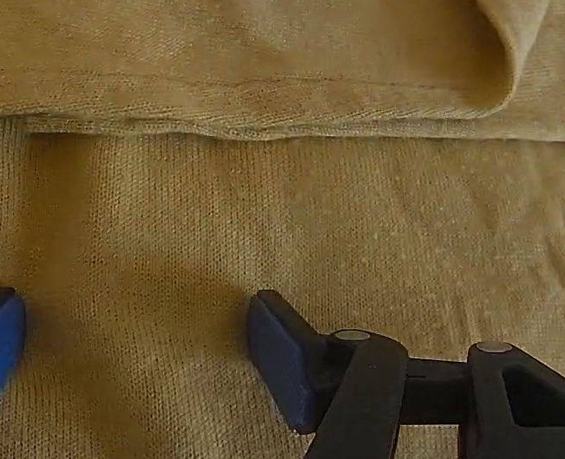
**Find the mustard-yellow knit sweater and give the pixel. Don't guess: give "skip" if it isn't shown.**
column 318, row 237

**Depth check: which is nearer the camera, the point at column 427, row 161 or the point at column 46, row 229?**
The point at column 46, row 229 is nearer.

